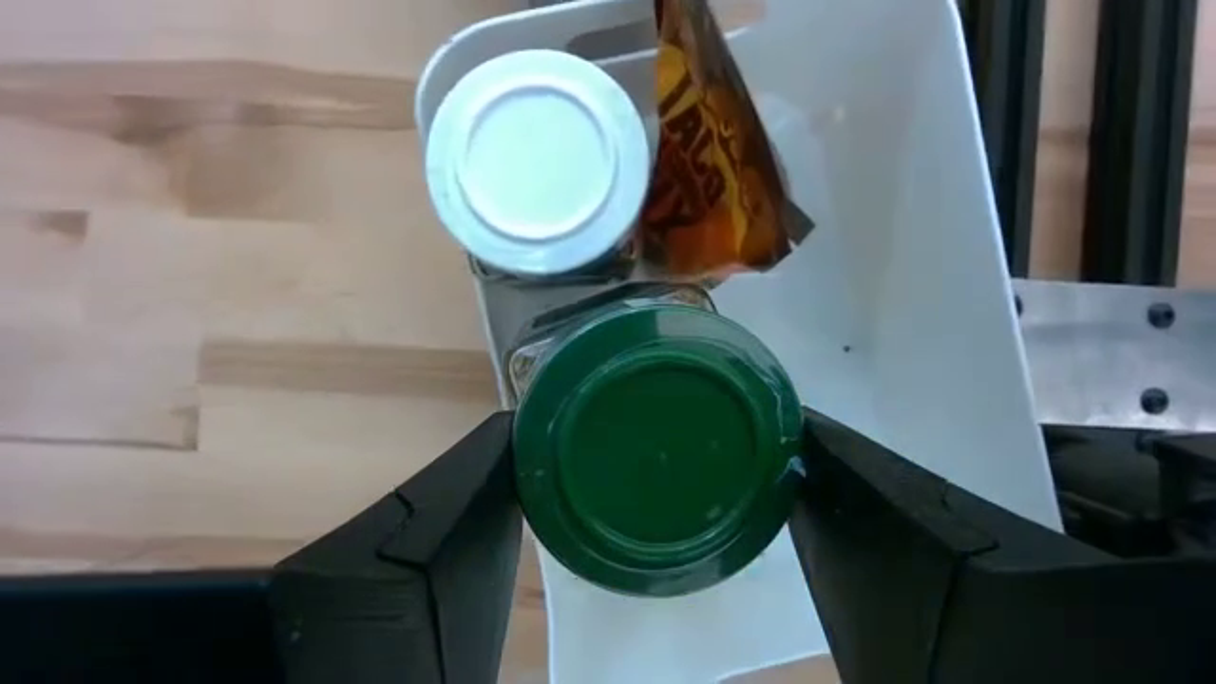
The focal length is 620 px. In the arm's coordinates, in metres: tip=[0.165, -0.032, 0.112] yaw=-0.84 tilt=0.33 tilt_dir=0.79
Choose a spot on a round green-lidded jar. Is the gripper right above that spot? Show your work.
Round green-lidded jar: at (658, 453)
Where the gripper would land: (666, 444)
Error right in the image ~ -0.003 m
Error up in the image ~ 0.003 m
Image right, in the arm's axes = (cos(yaw), sin(yaw)) = (cos(-0.84), sin(-0.84)) = (0.667, -0.745)
Image up, in the arm's axes = (-sin(yaw), cos(yaw)) = (0.745, 0.667)
Move = error right * image right + error up * image up = -0.003 * (0.667, -0.745) + 0.003 * (0.745, 0.667) = (0.000, 0.004) m
New position = tip + move = (0.165, -0.032) + (0.000, 0.004) = (0.165, -0.028) m
Length of the move = sqrt(0.000**2 + 0.004**2) = 0.004 m
Lined up (within 0.02 m)? 0.004 < 0.02, so yes
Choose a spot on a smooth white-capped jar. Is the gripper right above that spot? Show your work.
Smooth white-capped jar: at (538, 156)
Where the gripper would land: (666, 444)
Error right in the image ~ -0.025 m
Error up in the image ~ 0.053 m
Image right, in the arm's axes = (cos(yaw), sin(yaw)) = (cos(-0.84), sin(-0.84)) = (0.667, -0.745)
Image up, in the arm's axes = (-sin(yaw), cos(yaw)) = (0.745, 0.667)
Move = error right * image right + error up * image up = -0.025 * (0.667, -0.745) + 0.053 * (0.745, 0.667) = (0.023, 0.054) m
New position = tip + move = (0.165, -0.032) + (0.023, 0.054) = (0.188, 0.022) m
Length of the move = sqrt(0.023**2 + 0.054**2) = 0.059 m
Lined up (within 0.02 m)? 0.059 >= 0.02, so no
